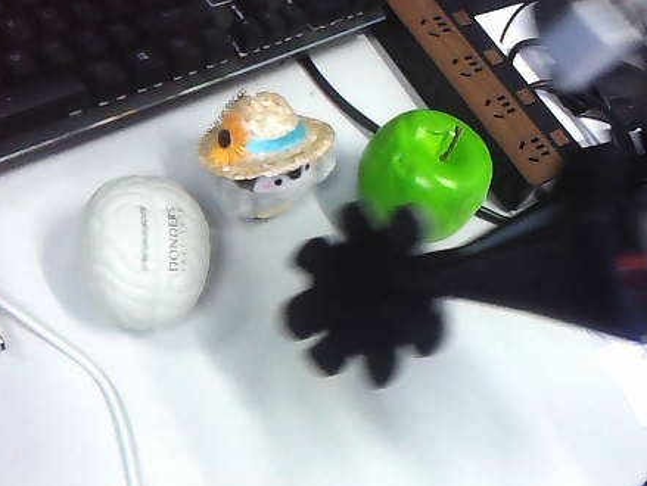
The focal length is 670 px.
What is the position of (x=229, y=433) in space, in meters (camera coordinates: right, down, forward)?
(-0.045, 0.092, 0.325)

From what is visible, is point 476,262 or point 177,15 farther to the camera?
point 177,15

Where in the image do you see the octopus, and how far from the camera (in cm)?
(361, 295), 28.9 cm

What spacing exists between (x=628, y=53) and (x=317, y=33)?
0.269m

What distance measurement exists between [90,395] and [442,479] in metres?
0.183

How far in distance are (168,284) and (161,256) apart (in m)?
0.013

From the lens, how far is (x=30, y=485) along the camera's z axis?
284 mm

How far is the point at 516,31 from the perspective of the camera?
0.609 m

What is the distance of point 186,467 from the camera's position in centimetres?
31.0

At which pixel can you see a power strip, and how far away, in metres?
(482, 86), 0.495 metres

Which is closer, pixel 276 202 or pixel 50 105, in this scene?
pixel 50 105

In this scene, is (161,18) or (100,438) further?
(161,18)

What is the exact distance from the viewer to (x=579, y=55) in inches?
8.65

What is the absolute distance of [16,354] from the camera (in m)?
0.309

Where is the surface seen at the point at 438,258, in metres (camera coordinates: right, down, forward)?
(0.048, 0.006, 0.277)

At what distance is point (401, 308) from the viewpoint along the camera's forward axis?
0.283 meters

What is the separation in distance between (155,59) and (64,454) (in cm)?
20.8

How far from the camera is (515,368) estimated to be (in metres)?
0.412

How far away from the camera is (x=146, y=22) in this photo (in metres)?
0.385
